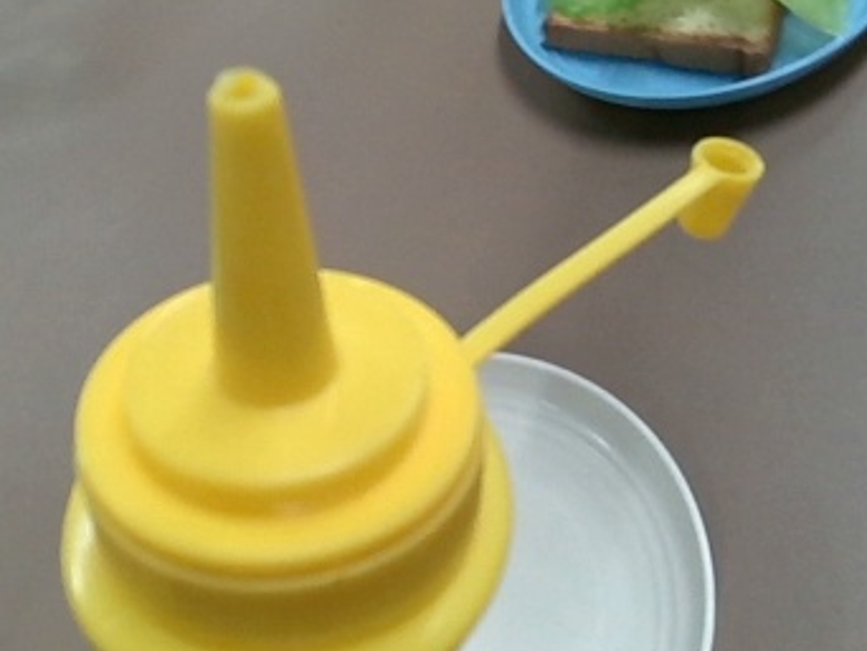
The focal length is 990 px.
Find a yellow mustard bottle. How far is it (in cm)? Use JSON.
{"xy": [287, 525], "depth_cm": 8.3}
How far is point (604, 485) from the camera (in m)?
0.371
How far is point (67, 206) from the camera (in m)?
0.583
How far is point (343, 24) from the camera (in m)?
0.592
